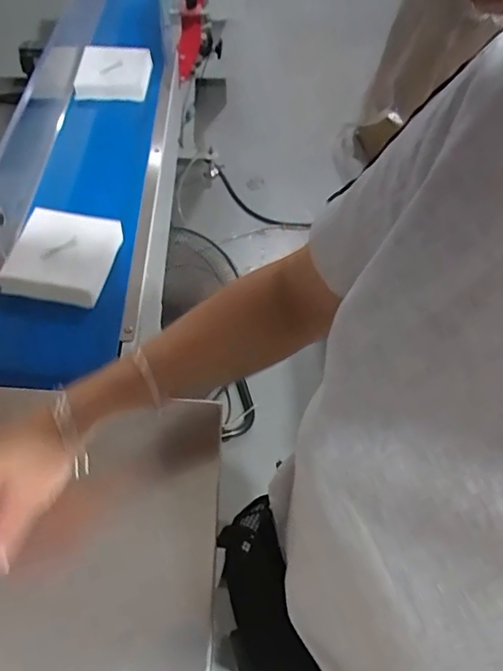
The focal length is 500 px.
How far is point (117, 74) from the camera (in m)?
0.835
